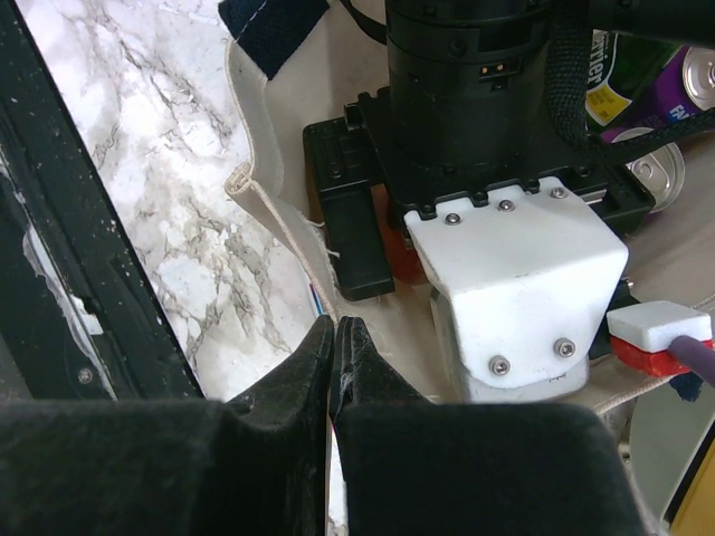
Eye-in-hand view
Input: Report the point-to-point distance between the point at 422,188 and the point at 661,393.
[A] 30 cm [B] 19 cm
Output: [A] 30 cm
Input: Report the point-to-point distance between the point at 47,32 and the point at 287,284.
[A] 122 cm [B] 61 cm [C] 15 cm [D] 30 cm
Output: [D] 30 cm
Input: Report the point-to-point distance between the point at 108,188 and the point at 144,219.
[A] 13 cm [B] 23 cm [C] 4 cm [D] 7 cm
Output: [C] 4 cm
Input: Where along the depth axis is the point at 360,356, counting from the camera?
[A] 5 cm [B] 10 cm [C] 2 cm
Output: [B] 10 cm
